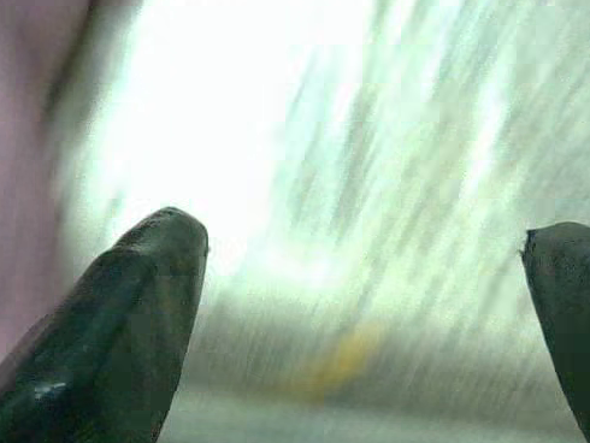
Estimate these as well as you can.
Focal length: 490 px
Measured from the camera, point (385, 192) is 23.2 cm away.
Measured from the camera, point (102, 264) is 7.4 cm away.
Measured from the camera, point (387, 381) is 20.8 cm away.
Measured from the camera, point (72, 135) is 19.5 cm away.
